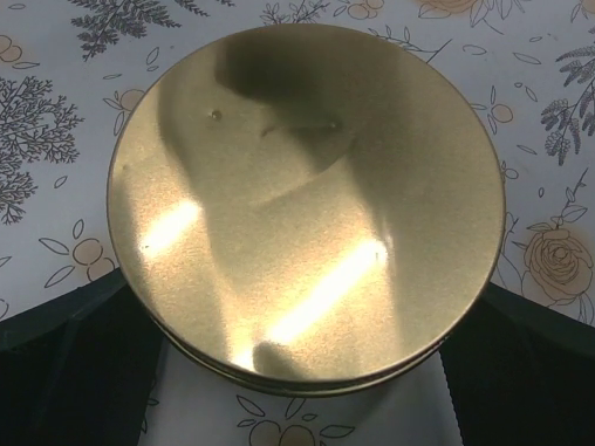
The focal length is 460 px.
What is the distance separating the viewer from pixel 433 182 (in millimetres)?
92

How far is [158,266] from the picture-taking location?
0.281 ft

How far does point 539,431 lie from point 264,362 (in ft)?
0.159

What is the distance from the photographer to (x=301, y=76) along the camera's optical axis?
10.0 cm

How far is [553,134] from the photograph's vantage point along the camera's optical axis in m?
0.189

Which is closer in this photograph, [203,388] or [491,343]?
[491,343]

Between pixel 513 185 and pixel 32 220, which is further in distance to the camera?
pixel 513 185

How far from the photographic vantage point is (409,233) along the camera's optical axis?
0.291 ft

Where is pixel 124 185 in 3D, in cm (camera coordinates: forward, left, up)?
(9.1, 3.4, 0.7)

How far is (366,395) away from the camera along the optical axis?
14.6cm

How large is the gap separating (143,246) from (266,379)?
0.110 ft

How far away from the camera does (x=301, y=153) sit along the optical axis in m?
0.094

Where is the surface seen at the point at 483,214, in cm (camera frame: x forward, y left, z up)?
(9.1, -3.7, 0.2)

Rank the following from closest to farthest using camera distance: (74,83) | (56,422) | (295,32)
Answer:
1. (56,422)
2. (295,32)
3. (74,83)

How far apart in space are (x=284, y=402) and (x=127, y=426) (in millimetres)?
48

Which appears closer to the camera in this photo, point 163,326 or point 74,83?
point 163,326

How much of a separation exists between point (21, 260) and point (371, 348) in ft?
0.405

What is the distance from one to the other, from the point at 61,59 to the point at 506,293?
6.97 inches

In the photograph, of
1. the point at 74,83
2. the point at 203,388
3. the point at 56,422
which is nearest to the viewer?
the point at 56,422

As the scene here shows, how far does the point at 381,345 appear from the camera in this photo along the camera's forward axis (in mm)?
82

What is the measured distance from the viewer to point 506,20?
20.8cm

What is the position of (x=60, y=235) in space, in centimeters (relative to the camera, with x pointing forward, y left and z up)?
(15.4, 7.9, -0.4)

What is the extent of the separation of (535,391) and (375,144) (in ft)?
0.177
